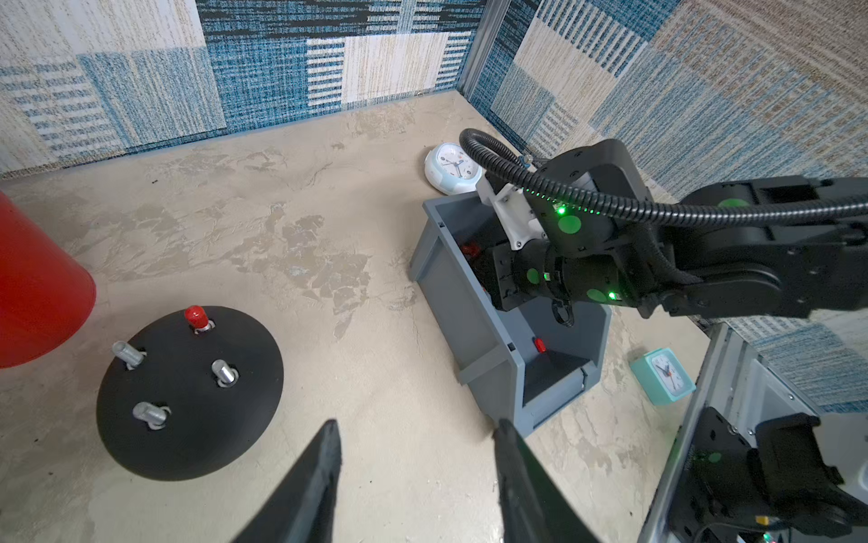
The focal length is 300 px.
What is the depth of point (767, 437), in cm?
32.2
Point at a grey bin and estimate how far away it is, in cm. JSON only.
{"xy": [502, 368], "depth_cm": 29.5}
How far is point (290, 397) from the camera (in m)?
0.308
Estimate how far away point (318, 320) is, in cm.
35.6
